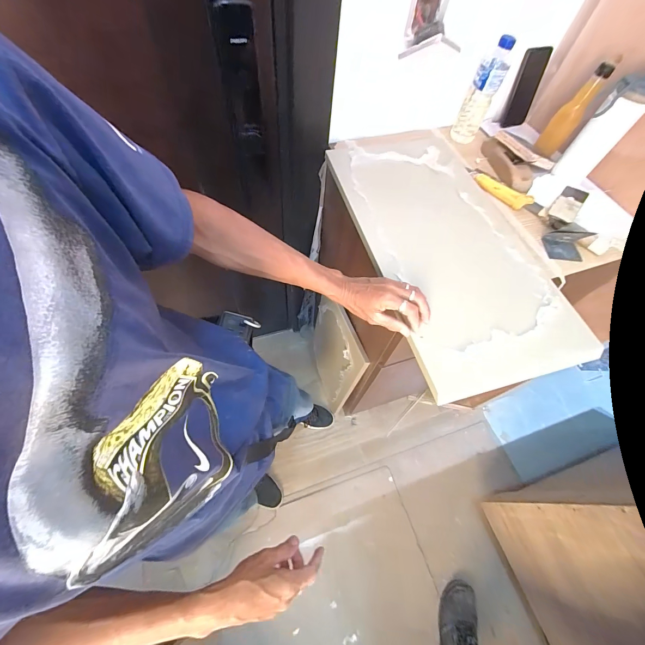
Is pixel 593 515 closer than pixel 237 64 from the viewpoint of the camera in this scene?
No

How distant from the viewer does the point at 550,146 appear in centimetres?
80.9

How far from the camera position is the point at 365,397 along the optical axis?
1.331m

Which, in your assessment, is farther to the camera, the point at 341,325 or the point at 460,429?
the point at 460,429

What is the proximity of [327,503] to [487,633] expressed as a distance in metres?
0.632

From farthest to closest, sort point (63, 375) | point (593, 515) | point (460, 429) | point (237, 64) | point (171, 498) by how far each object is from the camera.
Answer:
1. point (460, 429)
2. point (593, 515)
3. point (237, 64)
4. point (171, 498)
5. point (63, 375)

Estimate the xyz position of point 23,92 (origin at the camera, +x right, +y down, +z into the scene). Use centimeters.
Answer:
(-15.2, -11.7, 15.8)

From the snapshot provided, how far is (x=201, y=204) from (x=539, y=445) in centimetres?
176.8

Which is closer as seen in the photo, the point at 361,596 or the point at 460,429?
the point at 361,596

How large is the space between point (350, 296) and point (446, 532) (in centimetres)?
118.9

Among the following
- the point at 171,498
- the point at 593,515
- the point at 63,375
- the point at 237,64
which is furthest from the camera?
the point at 593,515

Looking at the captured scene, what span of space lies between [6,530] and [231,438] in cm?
23.3

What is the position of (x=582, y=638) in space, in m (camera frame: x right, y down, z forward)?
(0.716, 0.870, 0.851)

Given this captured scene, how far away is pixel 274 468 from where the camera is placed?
1340 millimetres

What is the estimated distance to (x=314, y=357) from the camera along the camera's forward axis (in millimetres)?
1567

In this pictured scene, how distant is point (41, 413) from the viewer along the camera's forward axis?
0.154 metres

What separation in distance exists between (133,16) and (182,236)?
53.9 centimetres

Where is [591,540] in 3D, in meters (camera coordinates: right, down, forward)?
(0.647, 0.524, 0.745)

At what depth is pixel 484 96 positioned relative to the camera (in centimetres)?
77.2

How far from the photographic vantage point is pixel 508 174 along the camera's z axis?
750 millimetres

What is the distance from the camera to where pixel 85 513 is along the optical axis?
19.3 centimetres

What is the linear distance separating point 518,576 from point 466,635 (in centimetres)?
25.7

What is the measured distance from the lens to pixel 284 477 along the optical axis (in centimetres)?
131.6
